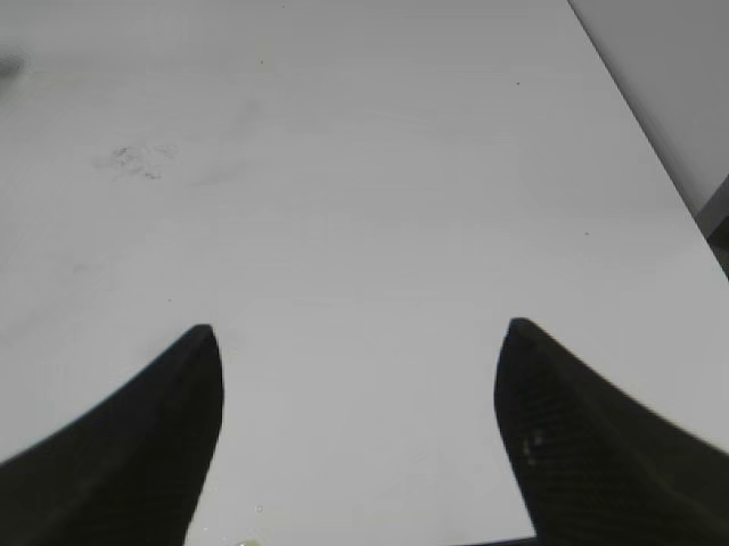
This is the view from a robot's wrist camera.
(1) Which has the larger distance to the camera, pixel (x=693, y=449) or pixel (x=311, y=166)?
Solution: pixel (x=311, y=166)
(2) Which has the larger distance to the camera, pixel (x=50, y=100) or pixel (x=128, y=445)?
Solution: pixel (x=50, y=100)
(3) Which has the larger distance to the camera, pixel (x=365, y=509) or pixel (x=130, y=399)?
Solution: pixel (x=365, y=509)
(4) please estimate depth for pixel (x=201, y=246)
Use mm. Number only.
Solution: 407
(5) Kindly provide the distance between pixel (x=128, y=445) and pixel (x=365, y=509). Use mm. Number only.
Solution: 257
